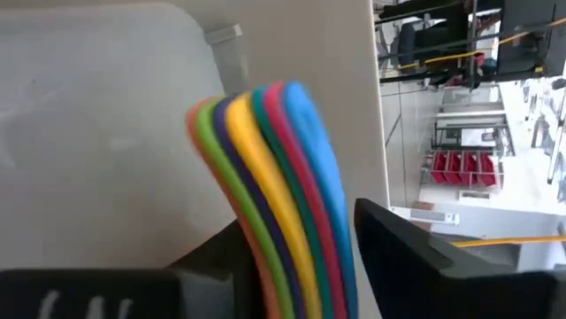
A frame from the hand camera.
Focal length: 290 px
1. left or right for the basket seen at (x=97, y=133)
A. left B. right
A
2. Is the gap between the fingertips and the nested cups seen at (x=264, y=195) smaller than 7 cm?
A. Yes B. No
A
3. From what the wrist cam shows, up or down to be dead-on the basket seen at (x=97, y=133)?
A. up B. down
A
